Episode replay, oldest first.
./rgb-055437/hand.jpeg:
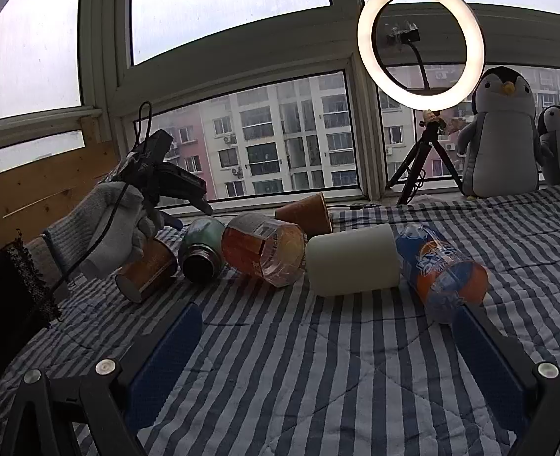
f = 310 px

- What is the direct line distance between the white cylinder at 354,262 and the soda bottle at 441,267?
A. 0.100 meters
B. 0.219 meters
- A
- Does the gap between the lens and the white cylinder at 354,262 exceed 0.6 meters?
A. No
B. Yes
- A
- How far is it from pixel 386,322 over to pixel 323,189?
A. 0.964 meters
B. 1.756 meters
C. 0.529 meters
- C
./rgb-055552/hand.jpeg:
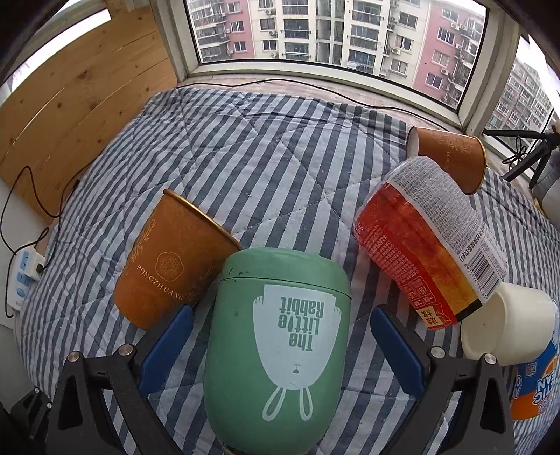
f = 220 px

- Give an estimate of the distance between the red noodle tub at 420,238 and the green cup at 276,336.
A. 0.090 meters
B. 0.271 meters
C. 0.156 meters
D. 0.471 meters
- A
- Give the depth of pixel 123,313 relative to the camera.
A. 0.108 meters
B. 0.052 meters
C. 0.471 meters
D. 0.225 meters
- A
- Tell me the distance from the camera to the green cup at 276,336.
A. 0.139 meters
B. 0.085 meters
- B
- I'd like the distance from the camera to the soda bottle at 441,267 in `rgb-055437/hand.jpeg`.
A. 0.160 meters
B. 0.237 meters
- B
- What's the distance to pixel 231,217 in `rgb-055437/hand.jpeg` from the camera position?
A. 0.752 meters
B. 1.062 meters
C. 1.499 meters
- A
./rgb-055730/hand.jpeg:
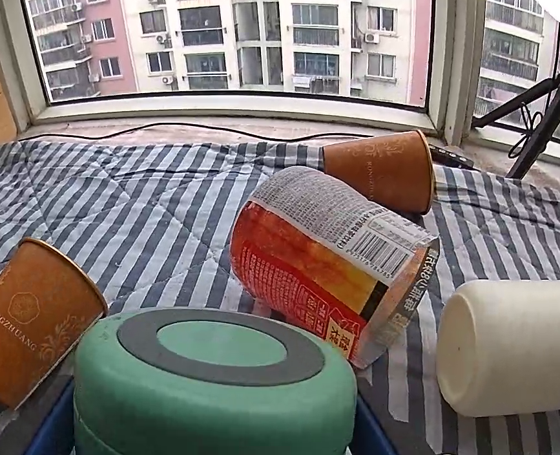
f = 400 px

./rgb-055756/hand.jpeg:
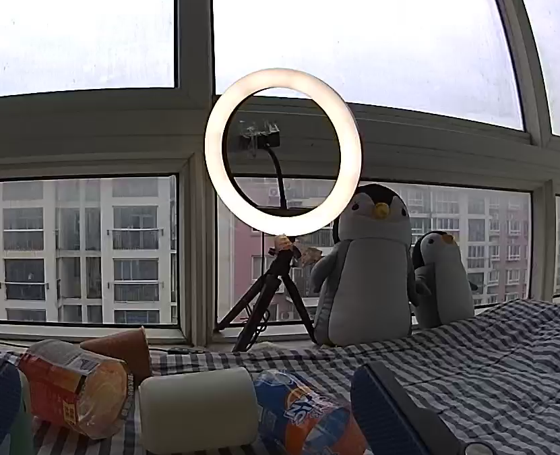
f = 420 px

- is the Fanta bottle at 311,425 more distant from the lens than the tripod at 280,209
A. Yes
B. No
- B
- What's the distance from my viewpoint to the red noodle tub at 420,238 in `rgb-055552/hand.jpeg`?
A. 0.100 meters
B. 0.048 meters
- A
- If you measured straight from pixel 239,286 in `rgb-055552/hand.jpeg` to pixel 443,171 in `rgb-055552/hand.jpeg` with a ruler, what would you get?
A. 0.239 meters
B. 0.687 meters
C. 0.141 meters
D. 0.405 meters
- C
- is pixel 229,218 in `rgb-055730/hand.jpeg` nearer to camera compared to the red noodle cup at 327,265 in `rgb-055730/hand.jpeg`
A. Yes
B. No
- B
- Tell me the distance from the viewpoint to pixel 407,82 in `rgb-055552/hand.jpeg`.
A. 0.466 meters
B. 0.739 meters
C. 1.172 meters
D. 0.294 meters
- D
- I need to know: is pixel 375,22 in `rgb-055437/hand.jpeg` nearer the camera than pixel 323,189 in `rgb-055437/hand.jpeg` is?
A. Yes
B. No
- A
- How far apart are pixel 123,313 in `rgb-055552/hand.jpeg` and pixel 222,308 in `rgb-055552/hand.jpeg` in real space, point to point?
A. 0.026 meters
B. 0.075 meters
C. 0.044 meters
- B
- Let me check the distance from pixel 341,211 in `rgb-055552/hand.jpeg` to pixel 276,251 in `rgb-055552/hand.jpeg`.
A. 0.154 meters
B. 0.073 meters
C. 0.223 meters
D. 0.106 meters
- D
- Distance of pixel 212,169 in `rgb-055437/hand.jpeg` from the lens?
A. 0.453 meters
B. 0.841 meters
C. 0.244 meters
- B
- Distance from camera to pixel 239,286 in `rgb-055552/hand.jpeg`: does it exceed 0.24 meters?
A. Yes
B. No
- B
